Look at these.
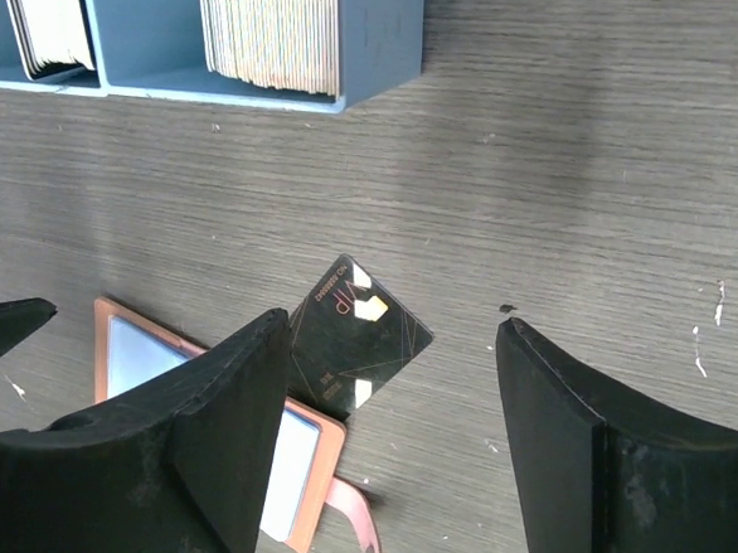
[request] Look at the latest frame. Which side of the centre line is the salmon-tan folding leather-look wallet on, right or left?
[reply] Left
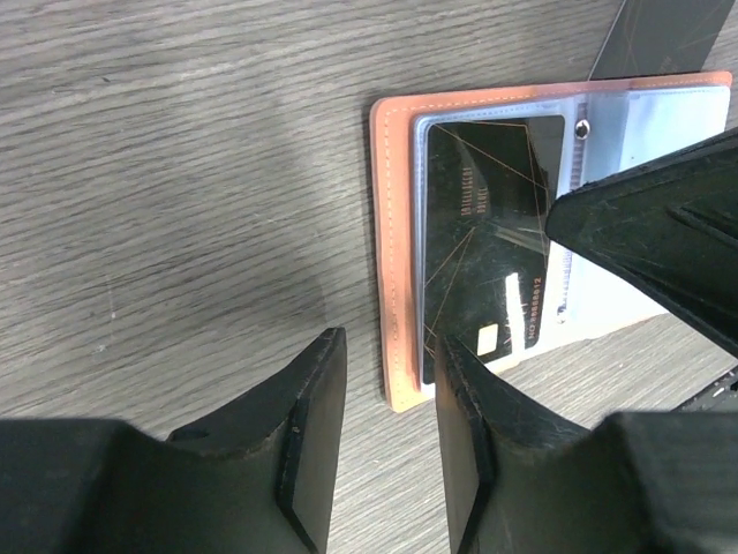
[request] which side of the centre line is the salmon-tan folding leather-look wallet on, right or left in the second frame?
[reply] Right
